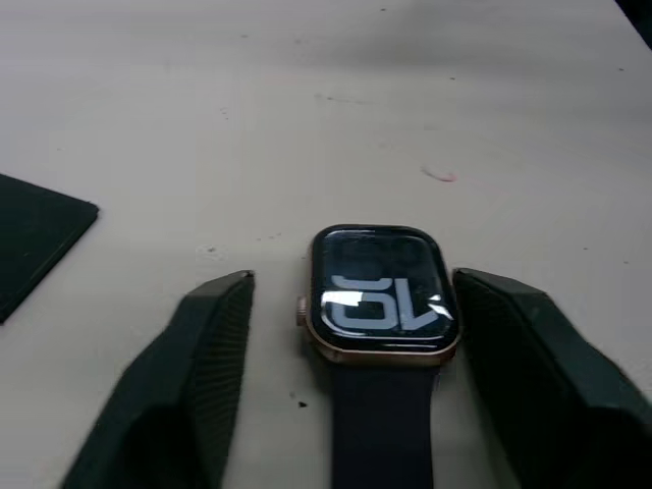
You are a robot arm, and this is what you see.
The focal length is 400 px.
**Question:** Hey, which is nearer the camera, the spot at pixel (297,250) or the spot at pixel (256,389)? Tell me briefly.
**Answer:** Pretty sure it's the spot at pixel (256,389).

**Question:** Does the camera see the spot at pixel (358,266) from a shorter distance than the spot at pixel (377,108)? Write 1 for yes and 0 for no.
**Answer:** 1

**Question:** Where along the depth axis is the spot at pixel (116,251), counting from the camera? Tell me briefly.
**Answer:** Estimated at 0.110 m.

**Question:** Depth estimate for the spot at pixel (294,340), please. Tell me briefly.
**Answer:** Estimated at 0.098 m.

**Question:** Tell me the distance from the camera to the spot at pixel (226,233). Tell me briefly.
**Answer:** That's 0.114 m.

**Question:** The spot at pixel (226,233) from the spot at pixel (297,250), distance? Tell me briefly.
**Answer:** I'd say 0.021 m.

